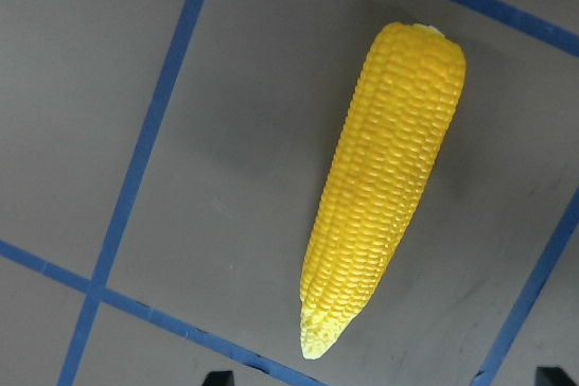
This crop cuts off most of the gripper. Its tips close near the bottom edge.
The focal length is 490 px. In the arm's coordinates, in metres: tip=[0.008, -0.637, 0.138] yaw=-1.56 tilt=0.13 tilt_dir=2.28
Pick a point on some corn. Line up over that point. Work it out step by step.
Corn: at (408, 88)
Spot straight below the gripper: (385, 278)
Gap right in the image ≈ 0.011 m
Gap up in the image ≈ 0.096 m
Image right, in the arm's axes = (cos(yaw), sin(yaw)) = (cos(-1.56), sin(-1.56)) = (0.011, -1.000)
Image up, in the arm's axes = (-sin(yaw), cos(yaw)) = (1.000, 0.011)
Move = gap right * image right + gap up * image up = 0.011 * (0.011, -1.000) + 0.096 * (1.000, 0.011) = (0.096, -0.010) m
New position = tip + move = (0.008, -0.637) + (0.096, -0.010) = (0.104, -0.647) m
Length of the move = sqrt(0.096^2 + (-0.010)^2) = 0.097 m
Lined up before the move (within 0.02 m)? 0.097 >= 0.02, so no
